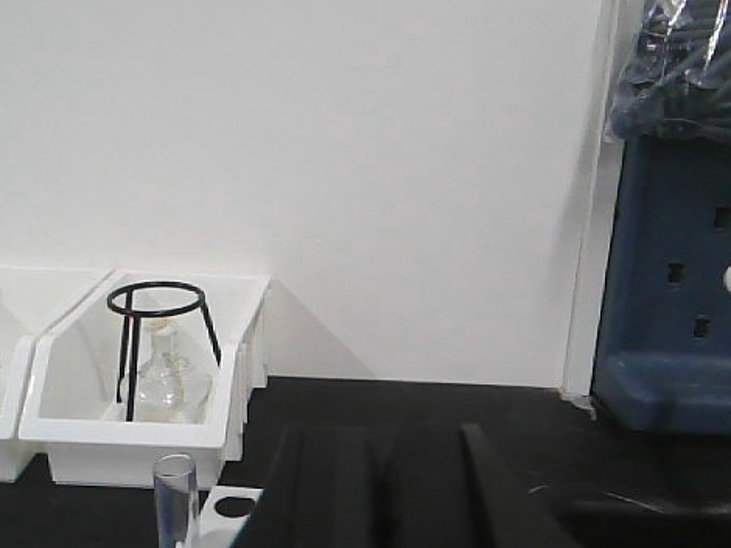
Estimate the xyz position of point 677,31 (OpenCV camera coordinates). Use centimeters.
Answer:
(25.2, -19.6, 62.1)

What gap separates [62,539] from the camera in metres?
0.554

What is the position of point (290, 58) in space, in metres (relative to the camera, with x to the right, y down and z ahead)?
(-0.070, -0.201, 0.717)

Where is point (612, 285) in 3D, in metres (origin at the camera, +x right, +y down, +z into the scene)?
(0.242, 0.012, 0.753)

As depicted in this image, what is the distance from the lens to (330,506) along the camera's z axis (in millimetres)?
92

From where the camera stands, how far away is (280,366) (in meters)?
0.816

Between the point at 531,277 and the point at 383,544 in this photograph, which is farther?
the point at 531,277

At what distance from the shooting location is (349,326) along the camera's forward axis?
80.0cm

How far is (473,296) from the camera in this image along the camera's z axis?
0.787 meters

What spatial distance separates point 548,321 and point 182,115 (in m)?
0.419

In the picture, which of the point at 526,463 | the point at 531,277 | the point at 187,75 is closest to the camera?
the point at 526,463

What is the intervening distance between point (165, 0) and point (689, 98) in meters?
0.463

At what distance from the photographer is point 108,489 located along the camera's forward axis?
612mm

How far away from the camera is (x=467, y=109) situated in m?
0.729

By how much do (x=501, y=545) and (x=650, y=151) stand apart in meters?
0.684

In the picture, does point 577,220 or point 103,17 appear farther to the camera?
point 577,220

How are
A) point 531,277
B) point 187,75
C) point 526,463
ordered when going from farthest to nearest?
point 531,277 → point 187,75 → point 526,463

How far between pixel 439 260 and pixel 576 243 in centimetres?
13.8

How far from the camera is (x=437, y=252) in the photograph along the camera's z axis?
30.43 inches

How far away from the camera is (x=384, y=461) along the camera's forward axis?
105 mm

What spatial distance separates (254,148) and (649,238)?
38.9 cm

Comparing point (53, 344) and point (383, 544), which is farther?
point (53, 344)

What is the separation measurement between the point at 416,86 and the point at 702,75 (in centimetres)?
24.7
